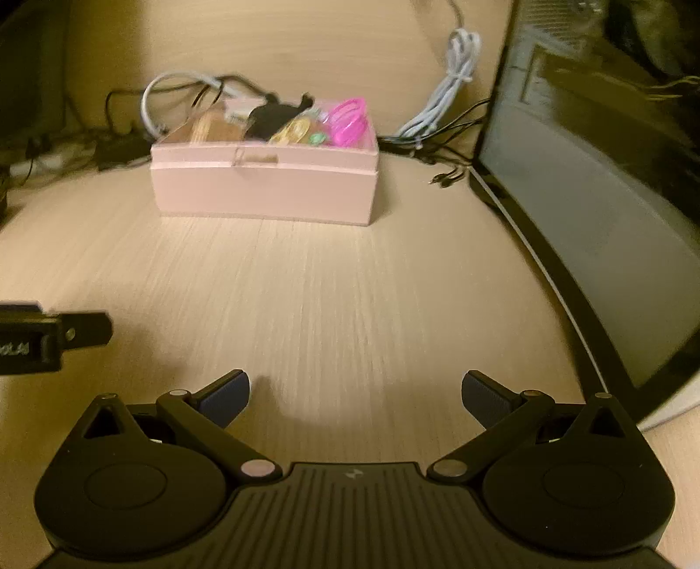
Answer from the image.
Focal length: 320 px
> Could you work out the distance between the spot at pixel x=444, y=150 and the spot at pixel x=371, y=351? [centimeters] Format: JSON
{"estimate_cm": 35.1}
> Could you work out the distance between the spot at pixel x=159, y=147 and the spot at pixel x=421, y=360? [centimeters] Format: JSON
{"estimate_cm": 26.7}
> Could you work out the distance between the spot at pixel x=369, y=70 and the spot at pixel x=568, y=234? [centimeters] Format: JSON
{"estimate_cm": 32.9}
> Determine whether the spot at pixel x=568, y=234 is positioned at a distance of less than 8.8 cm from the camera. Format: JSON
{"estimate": false}
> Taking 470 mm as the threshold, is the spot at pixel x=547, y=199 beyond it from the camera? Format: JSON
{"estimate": false}
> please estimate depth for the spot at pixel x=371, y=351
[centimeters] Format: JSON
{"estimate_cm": 20.0}
